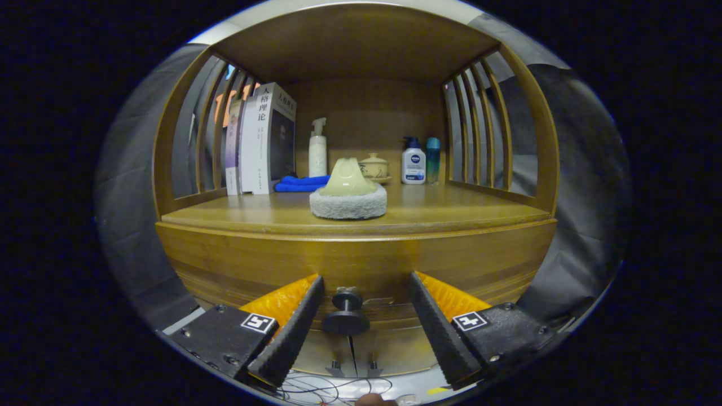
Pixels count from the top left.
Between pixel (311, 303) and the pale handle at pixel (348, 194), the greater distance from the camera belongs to the pale handle at pixel (348, 194).
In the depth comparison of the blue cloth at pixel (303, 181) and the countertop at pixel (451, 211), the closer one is the countertop.
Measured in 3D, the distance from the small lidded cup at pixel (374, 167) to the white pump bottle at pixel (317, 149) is 14.6 centimetres.
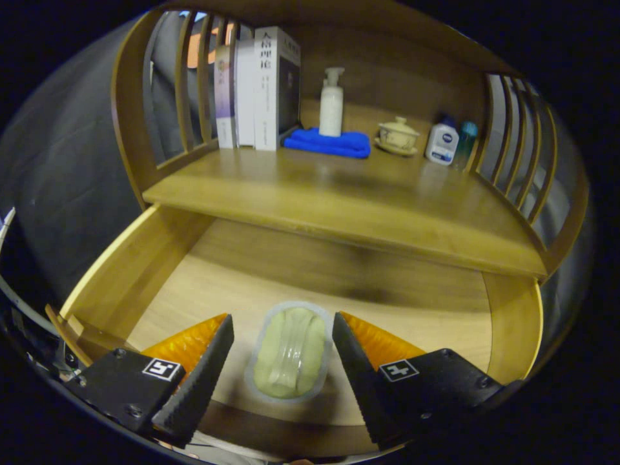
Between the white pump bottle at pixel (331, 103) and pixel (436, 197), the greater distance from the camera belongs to the white pump bottle at pixel (331, 103).
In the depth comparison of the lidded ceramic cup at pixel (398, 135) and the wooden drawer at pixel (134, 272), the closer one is the wooden drawer.
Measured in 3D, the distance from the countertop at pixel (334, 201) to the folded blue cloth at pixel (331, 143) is 17.5 centimetres.
